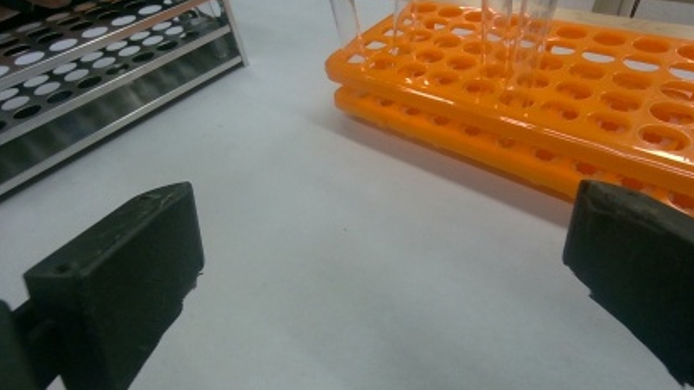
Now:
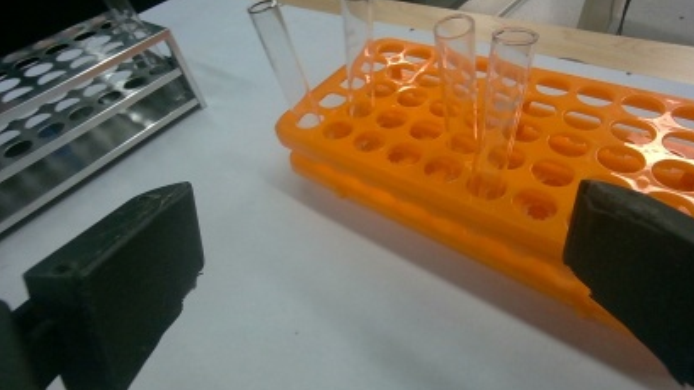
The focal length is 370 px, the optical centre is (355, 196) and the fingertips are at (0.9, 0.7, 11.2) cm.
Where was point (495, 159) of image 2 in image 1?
[524, 82]
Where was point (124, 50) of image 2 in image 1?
[171, 7]
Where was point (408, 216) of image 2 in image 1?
[443, 136]
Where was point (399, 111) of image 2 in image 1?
[437, 50]
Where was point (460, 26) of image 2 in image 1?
out of view
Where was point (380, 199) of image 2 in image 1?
[418, 124]
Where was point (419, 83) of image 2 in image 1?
[453, 33]
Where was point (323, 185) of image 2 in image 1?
[364, 119]
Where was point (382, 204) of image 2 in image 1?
[420, 128]
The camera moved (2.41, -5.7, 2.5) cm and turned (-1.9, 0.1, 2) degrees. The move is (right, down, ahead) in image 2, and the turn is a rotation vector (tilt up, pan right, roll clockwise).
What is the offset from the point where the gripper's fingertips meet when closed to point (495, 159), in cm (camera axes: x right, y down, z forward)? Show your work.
Match in image 1: (524, 82)
Lens distortion: small
Corrected for the turn = (524, 82) rotated by (1.9, -0.1, -2) degrees = (521, 63)
Parallax in y = 63 - 159 = -96 px
Pixels from centre = 63 - 196 = -133 px
Depth = (focal length * move down - pixels from centre * move ahead) / parallax = (370 * (-5.7) - (-133) * 2.5) / (-96) = (-2109 - (-332.5)) / (-96) = -1776.5 / (-96) = 18.5 cm
Right of the camera = (x - centre x) * depth / focal length = (495 - 355) * 18.5 / 370 = 7.0 cm
Down from the camera = (y - centre y) * depth / focal length = (159 - 196) * 18.5 / 370 = -1.9 cm
From the fingertips = (right, down, depth) - fingertips = (7.0, -1.9, 18.5) - (0.9, 0.7, 11.2) = (6.1, -2.6, 7.3) cm
If I closed now, would that point be between the fingertips? no
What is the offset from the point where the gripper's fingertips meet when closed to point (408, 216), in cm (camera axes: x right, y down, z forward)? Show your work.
Match in image 1: (443, 136)
Lens distortion: small
Corrected for the turn = (443, 136) rotated by (1.9, -0.1, -2) degrees = (440, 120)
Parallax in y = 120 - 216 = -96 px
Pixels from centre = 120 - 196 = -76 px
Depth = (focal length * move down - pixels from centre * move ahead) / parallax = (370 * (-5.7) - (-76) * 2.5) / (-96) = (-2109 - (-190)) / (-96) = -1919 / (-96) = 20.0 cm
Right of the camera = (x - centre x) * depth / focal length = (408 - 355) * 20.0 / 370 = 2.9 cm
Down from the camera = (y - centre y) * depth / focal length = (216 - 196) * 20.0 / 370 = 1.1 cm
From the fingertips = (right, down, depth) - fingertips = (2.9, 1.1, 20.0) - (0.9, 0.7, 11.2) = (2.0, 0.4, 8.8) cm
If I closed now, would that point be between the fingertips? no
